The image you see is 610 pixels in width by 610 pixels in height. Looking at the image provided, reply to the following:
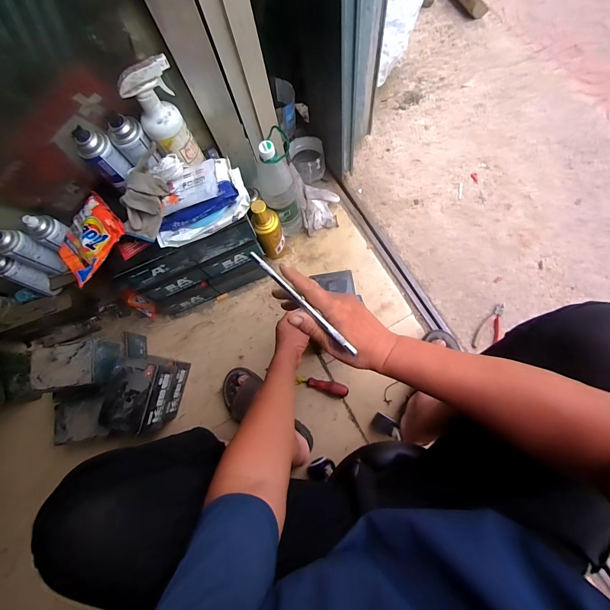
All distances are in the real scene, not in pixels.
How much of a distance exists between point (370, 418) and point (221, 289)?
1.726 ft

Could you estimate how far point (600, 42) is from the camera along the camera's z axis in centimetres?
114.3

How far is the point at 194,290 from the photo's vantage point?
815 mm

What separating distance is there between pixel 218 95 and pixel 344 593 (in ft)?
2.42

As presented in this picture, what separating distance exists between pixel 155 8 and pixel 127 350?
0.68 meters

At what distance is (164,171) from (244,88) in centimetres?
24.1

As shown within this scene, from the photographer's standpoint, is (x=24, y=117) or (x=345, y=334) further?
(x=24, y=117)

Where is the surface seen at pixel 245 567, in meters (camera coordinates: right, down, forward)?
(-0.053, 0.235, 0.278)

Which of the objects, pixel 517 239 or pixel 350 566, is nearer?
pixel 350 566

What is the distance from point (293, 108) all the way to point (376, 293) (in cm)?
52.1

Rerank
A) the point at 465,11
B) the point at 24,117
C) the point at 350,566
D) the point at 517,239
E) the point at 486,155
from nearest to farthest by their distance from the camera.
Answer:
the point at 350,566 → the point at 24,117 → the point at 517,239 → the point at 486,155 → the point at 465,11

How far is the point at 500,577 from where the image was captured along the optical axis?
8.72 inches

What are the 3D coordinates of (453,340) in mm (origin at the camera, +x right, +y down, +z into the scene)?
(379, 90, 789)

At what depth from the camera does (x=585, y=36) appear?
114.9 cm

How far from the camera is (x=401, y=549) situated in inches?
12.04

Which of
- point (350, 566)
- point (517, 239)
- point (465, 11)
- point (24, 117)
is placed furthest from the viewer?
point (465, 11)

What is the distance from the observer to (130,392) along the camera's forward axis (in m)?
0.66

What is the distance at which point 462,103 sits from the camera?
42.15 inches

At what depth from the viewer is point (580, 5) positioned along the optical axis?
1.17 meters

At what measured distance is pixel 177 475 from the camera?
0.40m

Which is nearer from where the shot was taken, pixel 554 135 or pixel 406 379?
pixel 406 379

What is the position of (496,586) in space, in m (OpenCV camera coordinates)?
(0.134, 0.197, 0.216)

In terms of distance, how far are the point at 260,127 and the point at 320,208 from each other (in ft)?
0.91
